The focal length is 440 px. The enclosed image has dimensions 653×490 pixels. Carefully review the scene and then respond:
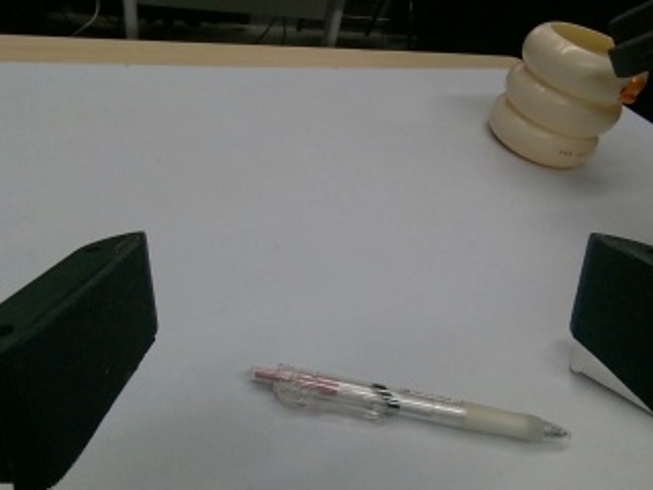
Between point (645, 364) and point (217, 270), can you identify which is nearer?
point (645, 364)

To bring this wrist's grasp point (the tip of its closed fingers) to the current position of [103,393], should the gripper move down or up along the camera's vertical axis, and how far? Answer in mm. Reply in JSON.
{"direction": "down", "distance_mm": 22}

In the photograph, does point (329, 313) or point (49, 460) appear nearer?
point (49, 460)

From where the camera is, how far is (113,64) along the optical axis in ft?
1.22

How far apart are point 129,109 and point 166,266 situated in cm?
16.0

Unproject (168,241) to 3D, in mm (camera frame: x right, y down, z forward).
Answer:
(-86, -2, 244)

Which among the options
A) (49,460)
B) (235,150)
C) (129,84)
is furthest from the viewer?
(129,84)

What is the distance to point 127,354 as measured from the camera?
79 millimetres

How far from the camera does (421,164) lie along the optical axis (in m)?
0.36

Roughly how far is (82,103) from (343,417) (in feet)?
0.94

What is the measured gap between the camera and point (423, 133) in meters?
0.40

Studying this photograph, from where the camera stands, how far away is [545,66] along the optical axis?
0.36 meters

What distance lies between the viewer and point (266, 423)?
0.601 ft

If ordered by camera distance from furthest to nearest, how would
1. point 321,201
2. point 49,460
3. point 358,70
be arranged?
point 358,70 → point 321,201 → point 49,460

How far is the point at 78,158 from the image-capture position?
10.89 inches

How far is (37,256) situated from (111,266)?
0.586 ft

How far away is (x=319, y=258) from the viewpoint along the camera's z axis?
259mm

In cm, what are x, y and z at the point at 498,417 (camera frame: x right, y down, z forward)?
(7.8, 7.9, 19.9)

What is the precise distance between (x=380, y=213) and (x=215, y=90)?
7.21 inches

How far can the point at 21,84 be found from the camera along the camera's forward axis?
12.62 inches

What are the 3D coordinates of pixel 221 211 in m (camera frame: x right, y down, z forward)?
(-0.064, -0.020, 0.270)

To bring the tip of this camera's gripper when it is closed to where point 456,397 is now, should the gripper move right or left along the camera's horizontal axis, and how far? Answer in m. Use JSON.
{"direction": "right", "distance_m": 0.051}

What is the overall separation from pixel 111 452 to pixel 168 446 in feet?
0.07

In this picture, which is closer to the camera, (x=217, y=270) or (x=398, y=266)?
(x=217, y=270)

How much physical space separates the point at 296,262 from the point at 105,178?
0.13 meters

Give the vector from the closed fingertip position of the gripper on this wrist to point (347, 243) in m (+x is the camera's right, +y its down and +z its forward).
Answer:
(0.001, -0.003, 0.162)

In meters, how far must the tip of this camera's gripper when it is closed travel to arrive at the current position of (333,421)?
0.11
